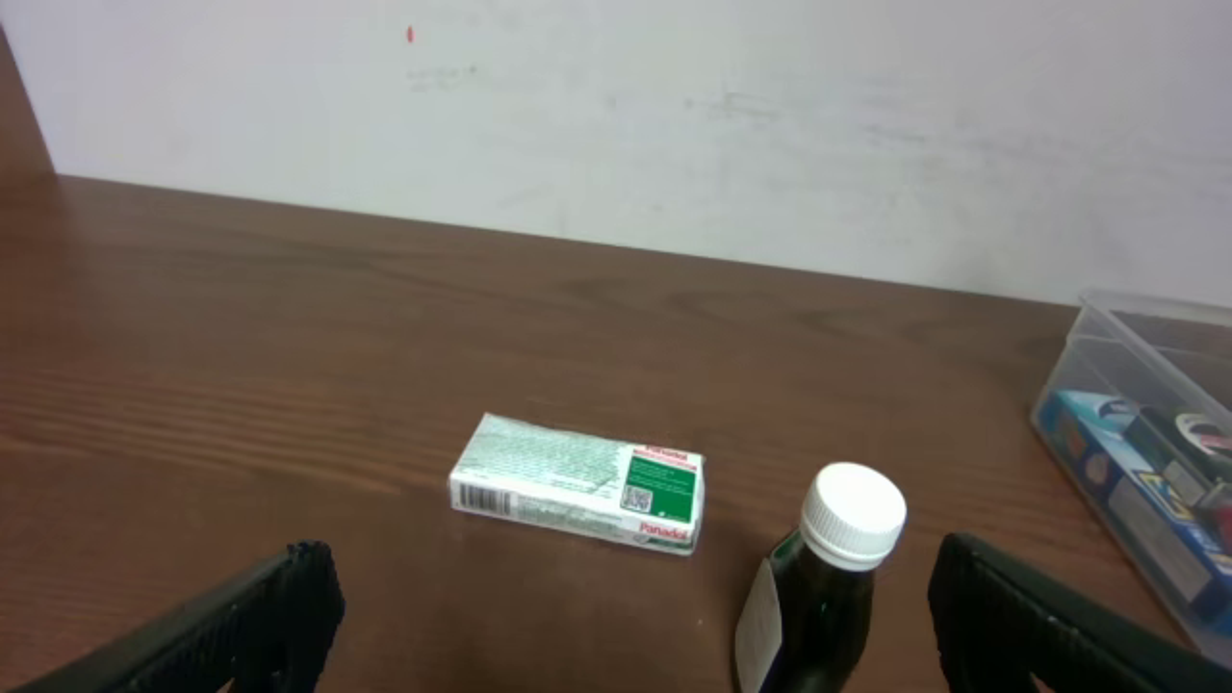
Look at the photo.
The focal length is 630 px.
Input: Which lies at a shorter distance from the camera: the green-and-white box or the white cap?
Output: The white cap.
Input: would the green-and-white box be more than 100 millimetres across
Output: No.
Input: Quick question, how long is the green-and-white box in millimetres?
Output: Around 121 millimetres.
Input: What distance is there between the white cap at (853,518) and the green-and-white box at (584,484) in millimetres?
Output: Around 144 millimetres.
